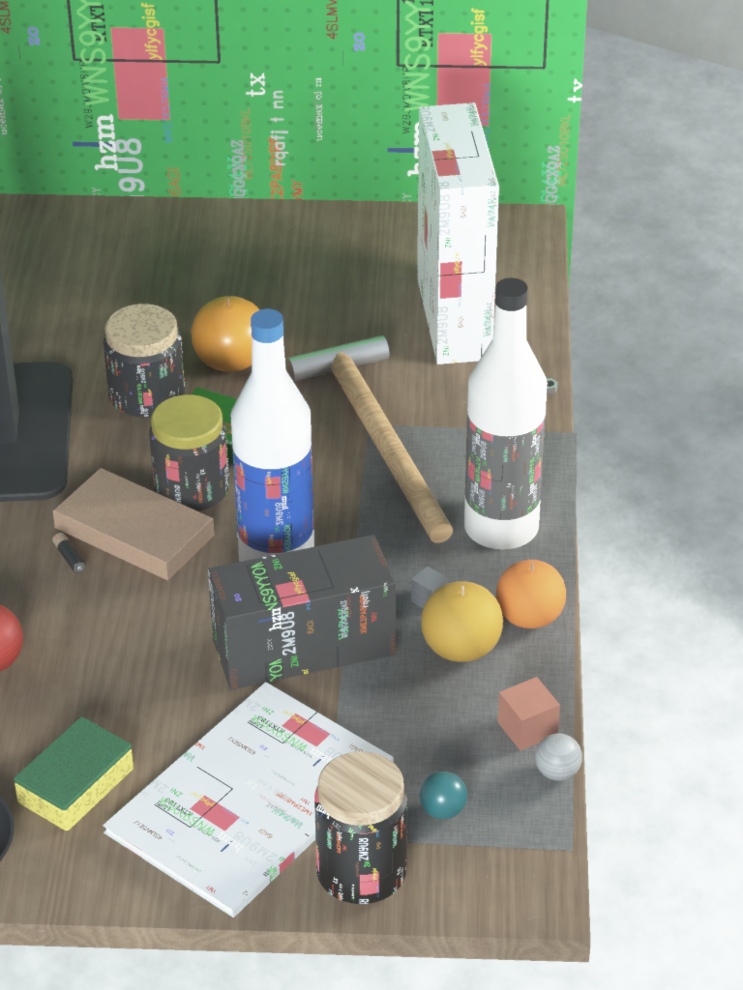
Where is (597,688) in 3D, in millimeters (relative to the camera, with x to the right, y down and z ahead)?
(318, 273, 3404)

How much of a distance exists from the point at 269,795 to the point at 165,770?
0.328 ft

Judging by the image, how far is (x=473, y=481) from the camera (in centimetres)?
239.7

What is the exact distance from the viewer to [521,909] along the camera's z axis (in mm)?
2097

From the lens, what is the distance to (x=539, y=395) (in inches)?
91.43

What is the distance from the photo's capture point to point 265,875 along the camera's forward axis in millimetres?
2112

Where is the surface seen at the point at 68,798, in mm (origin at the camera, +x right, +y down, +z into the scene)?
(-270, 270, 2150)

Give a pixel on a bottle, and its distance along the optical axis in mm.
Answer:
(271, 451), 2287 mm

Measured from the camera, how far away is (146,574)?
7.913 ft

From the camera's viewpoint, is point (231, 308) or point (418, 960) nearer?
point (231, 308)

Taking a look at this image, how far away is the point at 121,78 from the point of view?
279.2 cm

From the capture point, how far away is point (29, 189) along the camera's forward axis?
290.1cm

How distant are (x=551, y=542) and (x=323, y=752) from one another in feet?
1.214

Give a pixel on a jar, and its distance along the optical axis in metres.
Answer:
[142, 359], 2.537 metres

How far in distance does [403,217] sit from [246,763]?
0.886 metres

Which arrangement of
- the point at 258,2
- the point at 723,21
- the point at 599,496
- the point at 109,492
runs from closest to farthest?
the point at 109,492 < the point at 258,2 < the point at 599,496 < the point at 723,21

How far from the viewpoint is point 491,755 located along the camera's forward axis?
223.0cm

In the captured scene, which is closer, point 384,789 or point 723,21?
point 384,789

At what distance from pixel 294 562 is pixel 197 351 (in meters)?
0.420
